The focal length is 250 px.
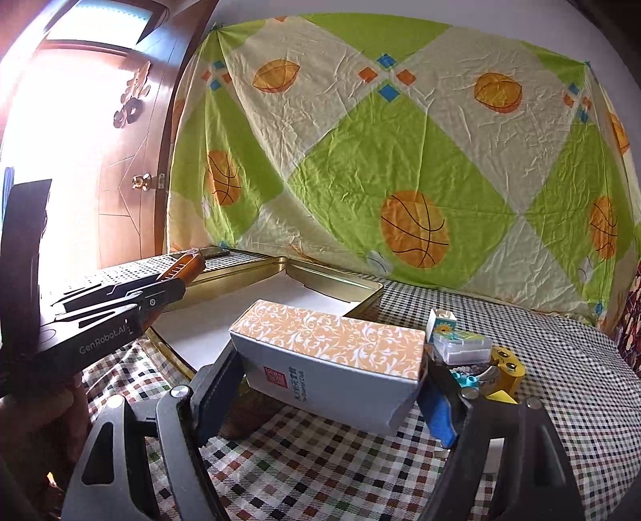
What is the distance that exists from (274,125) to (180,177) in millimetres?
356

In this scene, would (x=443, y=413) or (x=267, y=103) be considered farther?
(x=267, y=103)

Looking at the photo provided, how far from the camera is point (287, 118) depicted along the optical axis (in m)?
0.510

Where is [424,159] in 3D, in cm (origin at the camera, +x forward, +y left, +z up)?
(44.3, -21.0, 24.4)

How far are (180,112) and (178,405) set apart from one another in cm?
89.6

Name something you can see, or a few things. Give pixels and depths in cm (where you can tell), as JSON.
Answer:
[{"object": "long box", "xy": [333, 361], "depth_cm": 8.0}, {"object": "yellow toy", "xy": [507, 367], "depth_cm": 19.1}, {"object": "sunflower", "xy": [441, 326], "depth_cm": 28.1}, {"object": "teal block", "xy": [465, 379]}, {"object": "worktop", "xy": [321, 473], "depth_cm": 11.9}, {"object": "clear plastic case", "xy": [465, 347]}]

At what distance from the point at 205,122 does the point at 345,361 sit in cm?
78.8

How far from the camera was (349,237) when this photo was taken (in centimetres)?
55.1

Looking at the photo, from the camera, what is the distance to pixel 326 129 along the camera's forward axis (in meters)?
0.490

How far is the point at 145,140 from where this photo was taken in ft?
2.108

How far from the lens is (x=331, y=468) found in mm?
124

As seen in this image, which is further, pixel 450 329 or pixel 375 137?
pixel 375 137

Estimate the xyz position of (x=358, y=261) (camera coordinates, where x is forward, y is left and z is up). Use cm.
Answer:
(57.1, -8.1, 3.4)

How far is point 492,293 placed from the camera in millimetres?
461

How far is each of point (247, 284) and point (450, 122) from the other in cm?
52.5

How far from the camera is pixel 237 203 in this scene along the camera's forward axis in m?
0.619

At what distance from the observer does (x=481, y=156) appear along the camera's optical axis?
397 mm

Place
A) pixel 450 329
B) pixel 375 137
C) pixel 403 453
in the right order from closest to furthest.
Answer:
pixel 403 453 < pixel 450 329 < pixel 375 137
